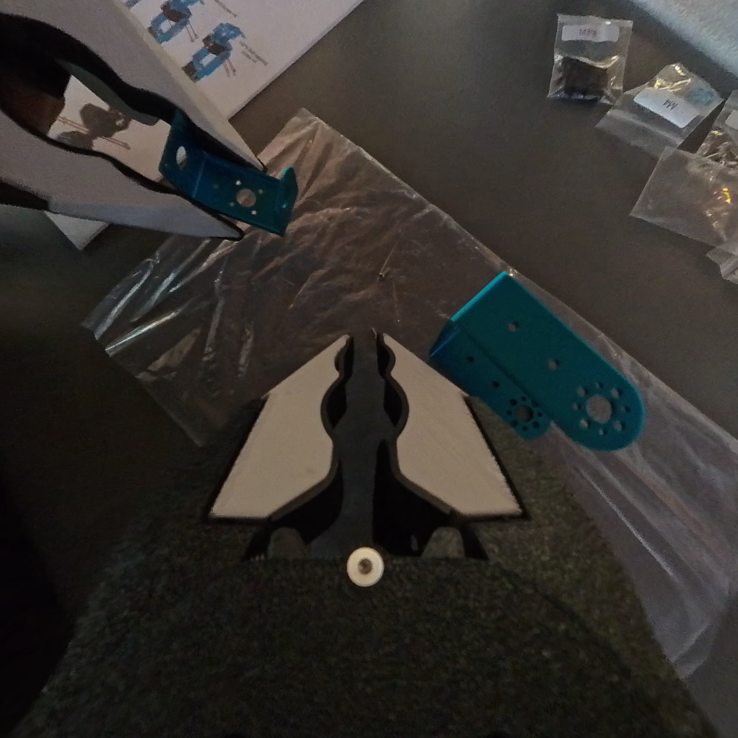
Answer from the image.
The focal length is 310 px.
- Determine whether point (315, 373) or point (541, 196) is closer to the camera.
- Point (315, 373)
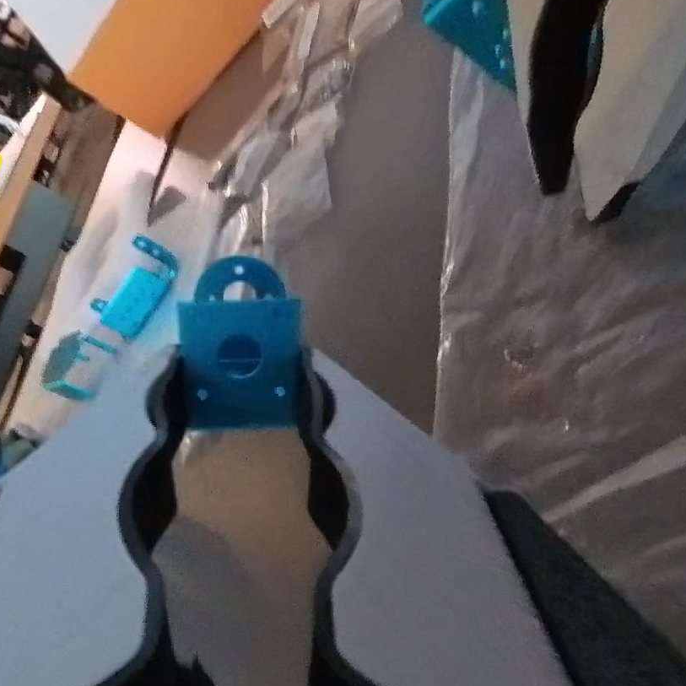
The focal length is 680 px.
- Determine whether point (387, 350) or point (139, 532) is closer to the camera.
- Point (139, 532)
